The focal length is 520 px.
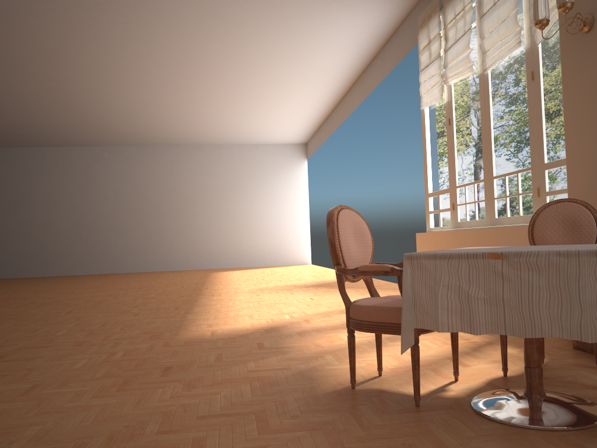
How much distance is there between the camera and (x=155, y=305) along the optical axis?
6698mm

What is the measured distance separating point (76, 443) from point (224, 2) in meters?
6.28

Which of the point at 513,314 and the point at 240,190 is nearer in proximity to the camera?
the point at 513,314

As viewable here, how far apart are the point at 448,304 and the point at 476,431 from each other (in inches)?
19.0

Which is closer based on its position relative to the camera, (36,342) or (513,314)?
(513,314)

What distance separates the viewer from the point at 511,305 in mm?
1862

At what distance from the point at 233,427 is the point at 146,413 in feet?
1.56

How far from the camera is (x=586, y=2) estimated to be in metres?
3.04

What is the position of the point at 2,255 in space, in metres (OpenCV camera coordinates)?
(-9.02, 0.77, 15.72)

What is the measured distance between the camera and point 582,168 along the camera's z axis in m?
3.12

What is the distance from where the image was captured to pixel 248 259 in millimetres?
16752

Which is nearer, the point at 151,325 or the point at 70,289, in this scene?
the point at 151,325

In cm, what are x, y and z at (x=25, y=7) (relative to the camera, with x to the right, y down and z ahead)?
(-363, -296, 688)

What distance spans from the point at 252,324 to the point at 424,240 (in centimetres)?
279

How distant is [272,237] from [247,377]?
14.0 m

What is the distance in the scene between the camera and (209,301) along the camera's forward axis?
6.93m

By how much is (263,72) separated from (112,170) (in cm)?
832

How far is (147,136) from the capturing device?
1511 cm

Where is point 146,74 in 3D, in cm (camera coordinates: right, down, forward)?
(-286, -292, 969)

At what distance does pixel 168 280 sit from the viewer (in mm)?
11751

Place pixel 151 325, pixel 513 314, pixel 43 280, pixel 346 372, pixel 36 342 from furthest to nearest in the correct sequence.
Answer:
pixel 43 280, pixel 151 325, pixel 36 342, pixel 346 372, pixel 513 314

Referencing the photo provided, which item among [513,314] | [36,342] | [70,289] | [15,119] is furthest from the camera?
[15,119]

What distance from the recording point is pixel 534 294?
1807 millimetres
